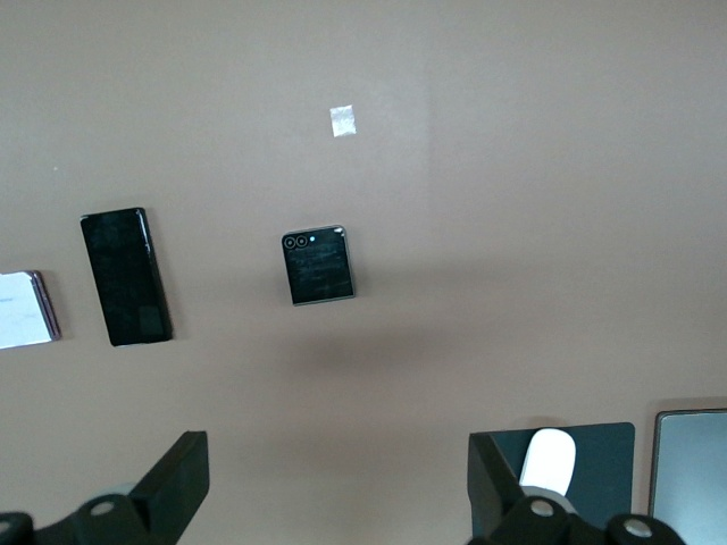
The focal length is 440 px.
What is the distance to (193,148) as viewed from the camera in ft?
1.57

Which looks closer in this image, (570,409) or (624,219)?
(624,219)

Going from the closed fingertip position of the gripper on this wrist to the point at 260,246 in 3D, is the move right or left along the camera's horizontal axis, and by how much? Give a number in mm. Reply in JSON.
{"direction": "left", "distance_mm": 111}

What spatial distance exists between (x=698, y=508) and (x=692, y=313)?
0.852ft

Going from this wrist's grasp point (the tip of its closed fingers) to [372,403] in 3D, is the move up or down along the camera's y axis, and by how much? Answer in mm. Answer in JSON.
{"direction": "down", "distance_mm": 94}

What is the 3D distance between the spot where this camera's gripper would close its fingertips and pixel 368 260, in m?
0.35

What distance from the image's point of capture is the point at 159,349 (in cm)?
53.2

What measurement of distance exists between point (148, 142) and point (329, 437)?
0.41 metres

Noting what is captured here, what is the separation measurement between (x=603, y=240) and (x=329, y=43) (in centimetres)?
37.1

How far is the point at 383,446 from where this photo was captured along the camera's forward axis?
0.56 meters

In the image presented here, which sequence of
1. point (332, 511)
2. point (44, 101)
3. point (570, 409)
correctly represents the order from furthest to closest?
point (332, 511)
point (570, 409)
point (44, 101)

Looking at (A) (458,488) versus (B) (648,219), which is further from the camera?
(A) (458,488)

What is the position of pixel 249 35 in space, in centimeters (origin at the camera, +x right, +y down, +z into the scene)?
(-12.2, -25.1, 45.4)

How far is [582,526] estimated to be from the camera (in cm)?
10.4

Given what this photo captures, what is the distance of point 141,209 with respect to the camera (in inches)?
19.44

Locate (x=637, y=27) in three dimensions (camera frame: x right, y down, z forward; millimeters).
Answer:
(279, -258, 450)

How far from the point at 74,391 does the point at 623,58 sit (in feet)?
2.43

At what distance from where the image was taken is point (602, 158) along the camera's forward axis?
47.9 centimetres

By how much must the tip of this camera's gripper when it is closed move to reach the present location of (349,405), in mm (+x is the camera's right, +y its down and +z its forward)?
(-12, 97, 382)

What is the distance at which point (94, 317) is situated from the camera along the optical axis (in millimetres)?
524

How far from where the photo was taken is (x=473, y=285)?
512 millimetres

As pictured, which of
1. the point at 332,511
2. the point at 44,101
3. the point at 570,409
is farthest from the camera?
the point at 332,511

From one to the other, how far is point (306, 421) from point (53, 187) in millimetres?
399

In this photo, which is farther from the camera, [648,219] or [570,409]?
[570,409]

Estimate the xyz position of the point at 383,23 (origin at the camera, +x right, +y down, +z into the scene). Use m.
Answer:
(0.017, -0.262, 0.451)

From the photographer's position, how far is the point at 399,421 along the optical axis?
0.55 m

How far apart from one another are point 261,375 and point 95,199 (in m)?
0.28
